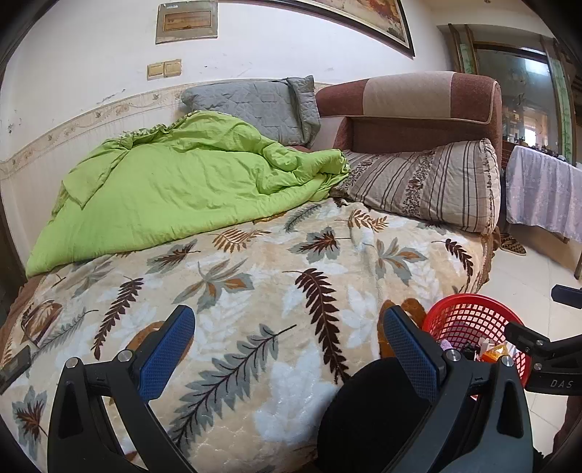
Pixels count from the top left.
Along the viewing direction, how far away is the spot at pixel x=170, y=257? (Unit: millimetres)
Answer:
Approximately 510 millimeters.
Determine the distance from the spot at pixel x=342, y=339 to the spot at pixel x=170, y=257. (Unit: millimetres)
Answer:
Approximately 450 millimeters.
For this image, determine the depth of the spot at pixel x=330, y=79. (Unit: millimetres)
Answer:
Approximately 1147 millimeters.
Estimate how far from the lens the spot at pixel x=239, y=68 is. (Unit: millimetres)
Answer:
Approximately 877 millimeters.
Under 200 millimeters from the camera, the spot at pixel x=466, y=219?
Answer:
No.
